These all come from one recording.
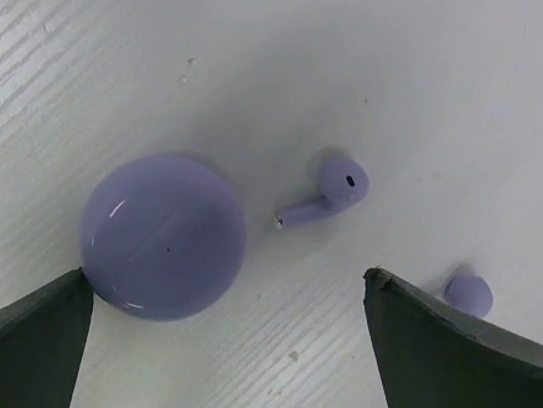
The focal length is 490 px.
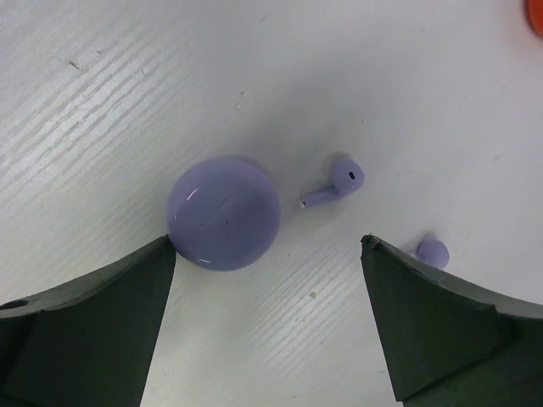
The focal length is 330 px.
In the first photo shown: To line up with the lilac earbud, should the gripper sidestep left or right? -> right
